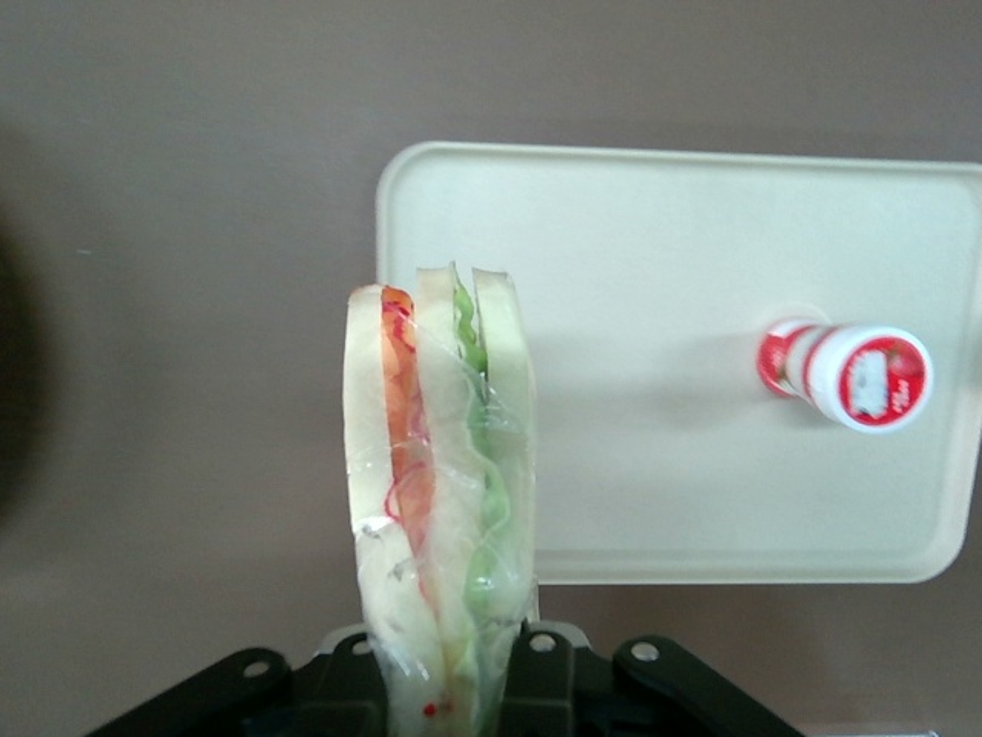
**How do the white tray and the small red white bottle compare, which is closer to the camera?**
small red white bottle

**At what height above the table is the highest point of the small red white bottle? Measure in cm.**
8.8

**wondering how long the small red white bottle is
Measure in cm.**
9.1

